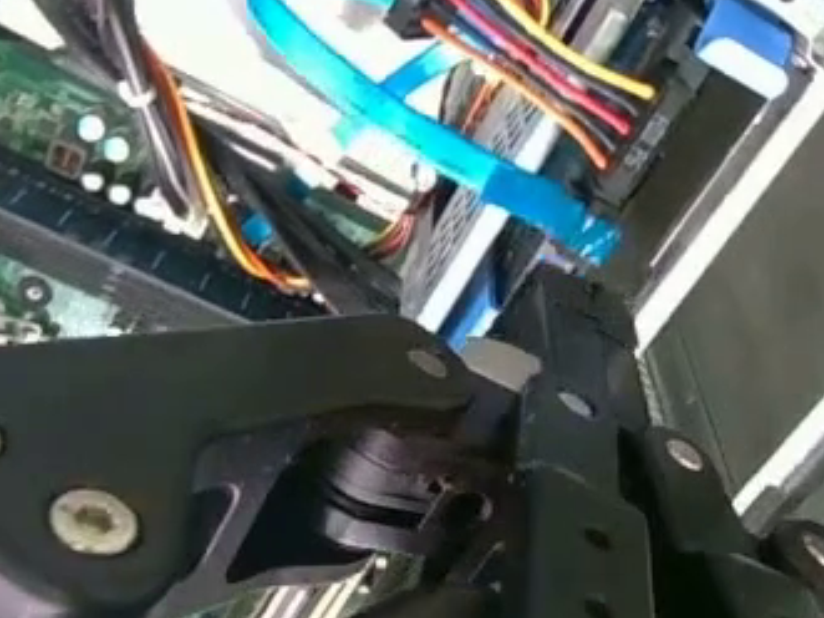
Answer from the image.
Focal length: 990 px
[request] Let me know the depth of the blue button. I need it in cm. No need to be exact. Number only.
[reply] 17
